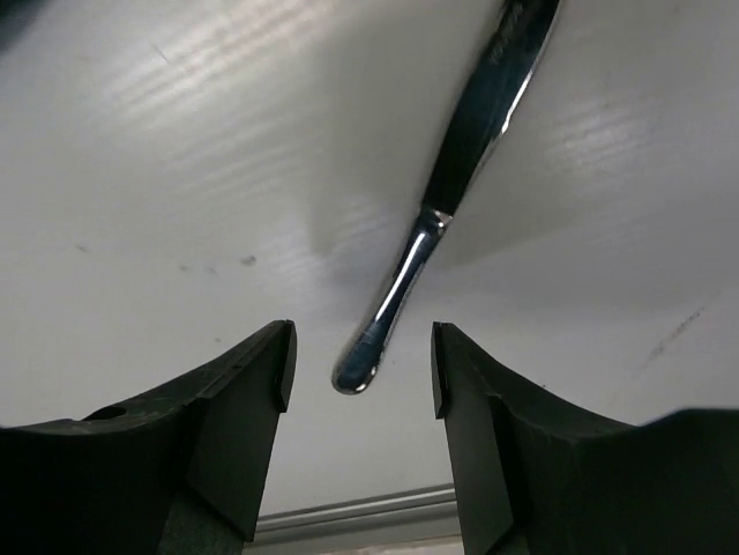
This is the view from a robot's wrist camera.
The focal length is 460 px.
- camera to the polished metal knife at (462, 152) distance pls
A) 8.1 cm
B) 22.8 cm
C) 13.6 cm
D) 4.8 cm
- C)
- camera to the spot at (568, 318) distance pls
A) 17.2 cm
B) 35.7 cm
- A)
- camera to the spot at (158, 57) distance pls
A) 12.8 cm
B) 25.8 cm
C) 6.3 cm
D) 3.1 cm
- A)
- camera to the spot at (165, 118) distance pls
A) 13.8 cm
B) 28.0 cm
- A)
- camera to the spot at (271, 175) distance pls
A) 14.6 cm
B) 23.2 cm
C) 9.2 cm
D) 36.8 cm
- A)
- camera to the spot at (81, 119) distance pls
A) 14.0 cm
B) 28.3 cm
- A)
